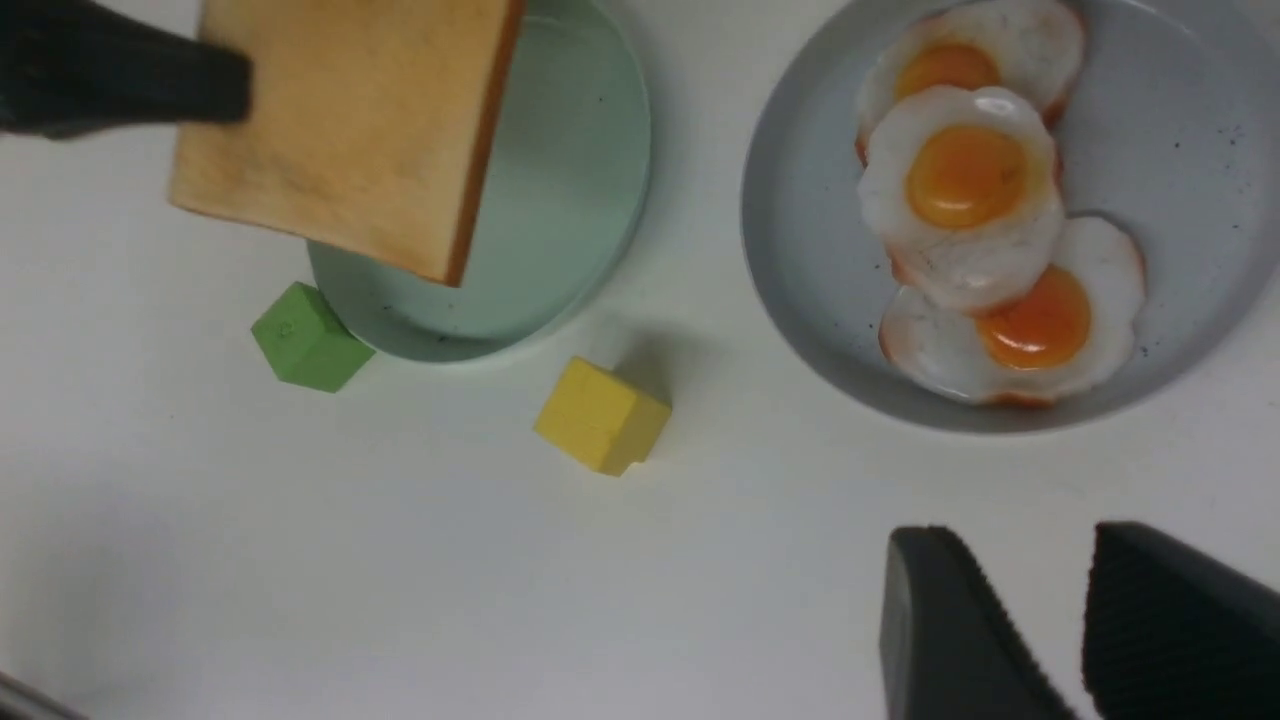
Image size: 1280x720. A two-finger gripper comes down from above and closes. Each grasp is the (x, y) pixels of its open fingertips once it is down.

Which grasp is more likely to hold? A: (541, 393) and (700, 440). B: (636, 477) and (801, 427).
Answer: A

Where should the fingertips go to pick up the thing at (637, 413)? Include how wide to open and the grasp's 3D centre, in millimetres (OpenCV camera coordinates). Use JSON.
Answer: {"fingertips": [[553, 380], [682, 464]], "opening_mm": 71, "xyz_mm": [-18, 18, 376]}

